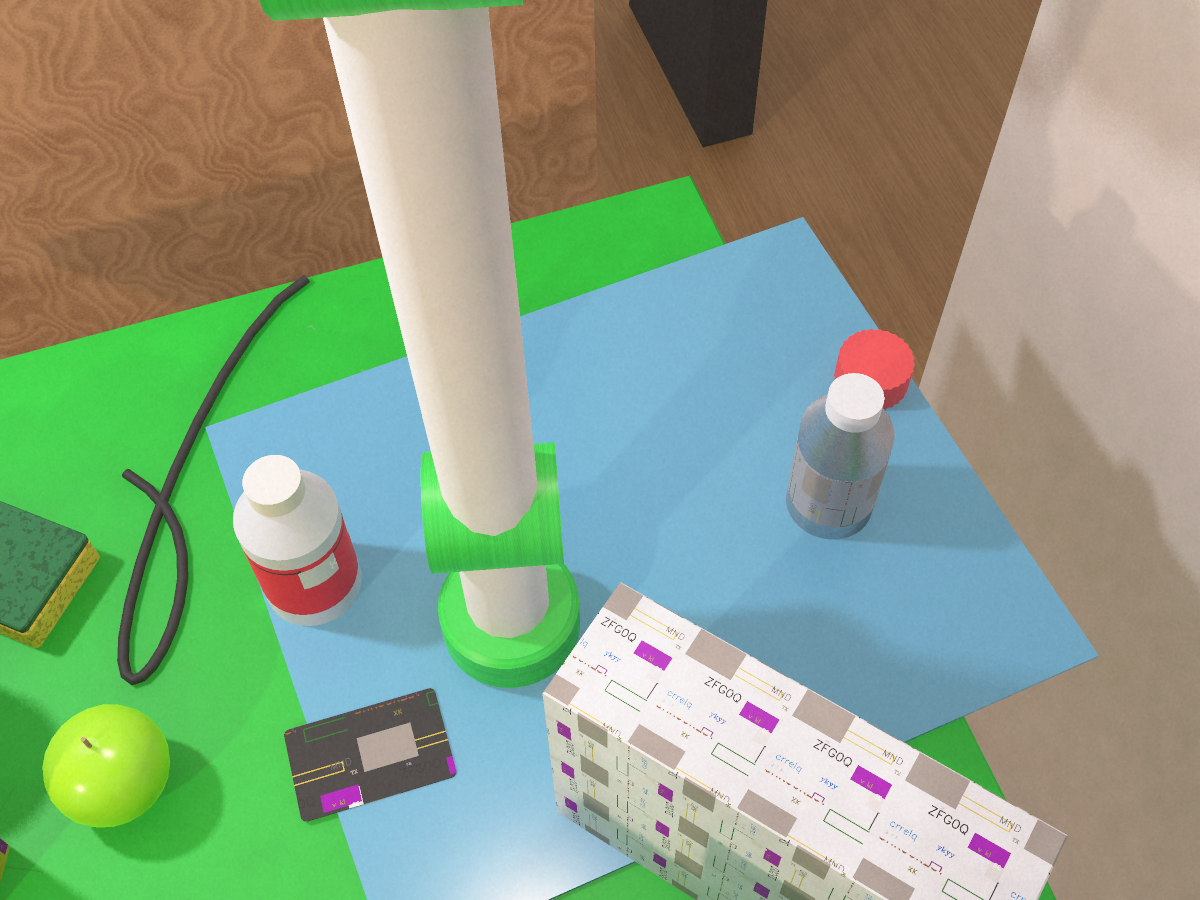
Not the pixel distance, the real one: how far is the spot at pixel (223, 763) from the bottle at (296, 542)? -> roughly 13.6 centimeters
How far into the scene is the bottle at (296, 542), counting from the camera? -> roughly 74.4 centimeters
In this picture, how far from the camera is the cap at (878, 362)? -> roughly 88.1 centimeters
Tell me: the spot at pixel (586, 759) or the card at (369, 754), which is nearer the camera? -> the spot at pixel (586, 759)
How far off is the spot at pixel (223, 763) from whoever took this picture? -> roughly 77.7 centimeters
From this vantage point, how far off is the spot at pixel (1167, 147)? -> roughly 90.0 centimeters
how far away is the spot at pixel (561, 579) from the camera in this shot -> roughly 79.1 centimeters
